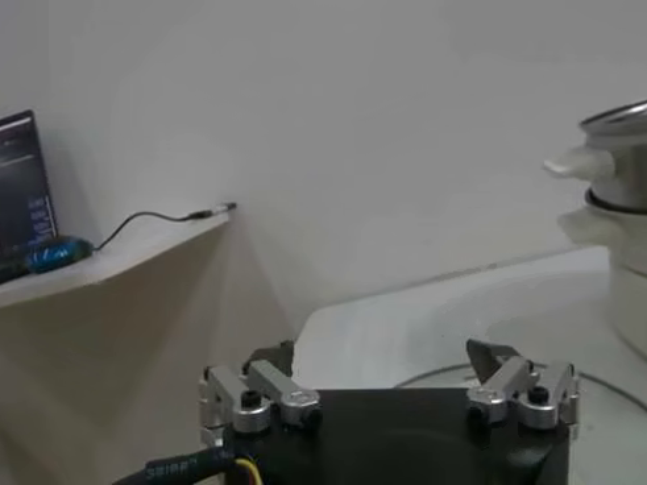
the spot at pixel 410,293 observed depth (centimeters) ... 71.0
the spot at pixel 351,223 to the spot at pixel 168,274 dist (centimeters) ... 36.1
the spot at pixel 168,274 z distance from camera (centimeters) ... 83.3
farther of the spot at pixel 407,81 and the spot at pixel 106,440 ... spot at pixel 106,440
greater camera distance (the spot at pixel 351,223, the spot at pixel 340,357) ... spot at pixel 351,223
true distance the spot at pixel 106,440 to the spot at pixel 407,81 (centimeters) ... 94.4
